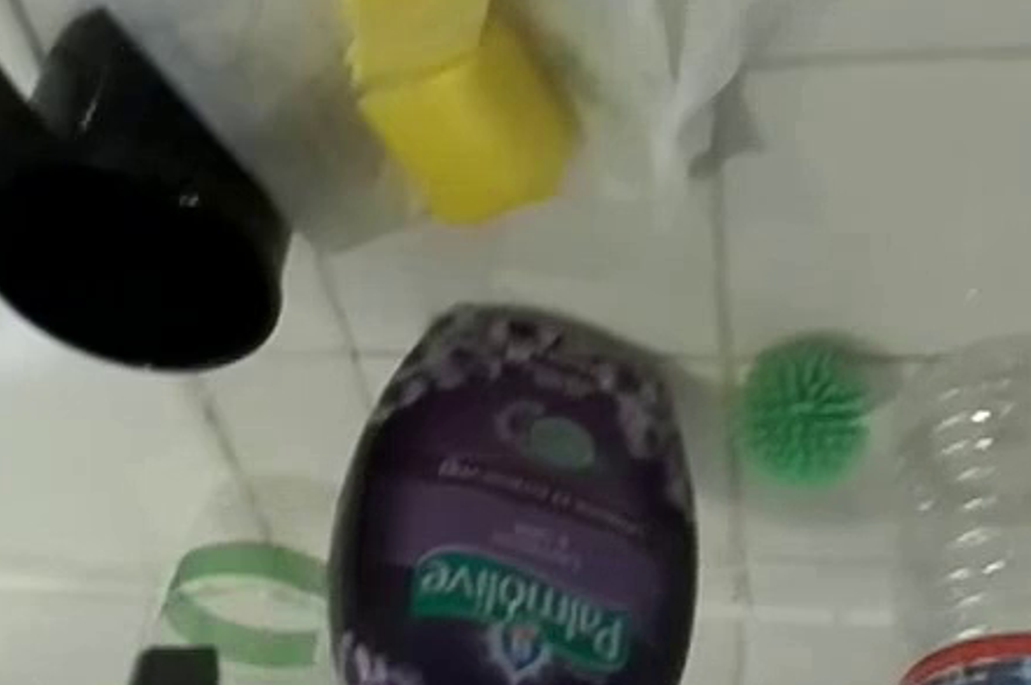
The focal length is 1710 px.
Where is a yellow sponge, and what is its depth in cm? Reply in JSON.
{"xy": [467, 45], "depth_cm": 36.7}
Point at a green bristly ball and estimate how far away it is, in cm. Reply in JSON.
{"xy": [803, 408], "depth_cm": 46.3}
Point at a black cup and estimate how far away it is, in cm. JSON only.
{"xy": [124, 264], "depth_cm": 41.8}
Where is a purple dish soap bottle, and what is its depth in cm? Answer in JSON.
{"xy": [518, 569], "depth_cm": 44.2}
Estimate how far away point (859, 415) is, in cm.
48.0
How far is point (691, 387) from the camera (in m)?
0.503
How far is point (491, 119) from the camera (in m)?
0.380
